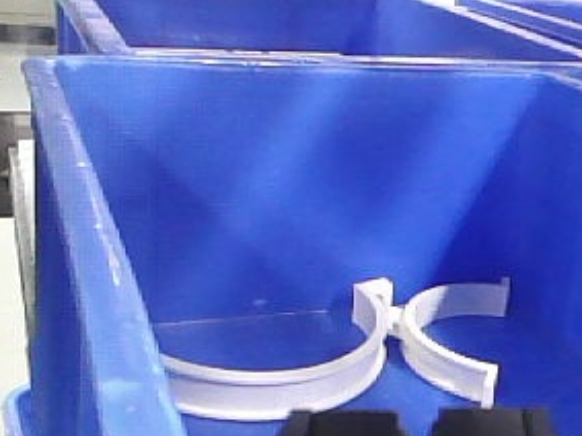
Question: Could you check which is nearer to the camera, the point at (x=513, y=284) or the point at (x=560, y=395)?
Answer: point at (x=560, y=395)

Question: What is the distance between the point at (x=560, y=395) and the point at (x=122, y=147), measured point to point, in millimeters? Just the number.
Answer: 278

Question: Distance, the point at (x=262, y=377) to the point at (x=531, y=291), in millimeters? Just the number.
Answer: 196

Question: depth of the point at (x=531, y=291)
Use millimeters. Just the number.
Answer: 636

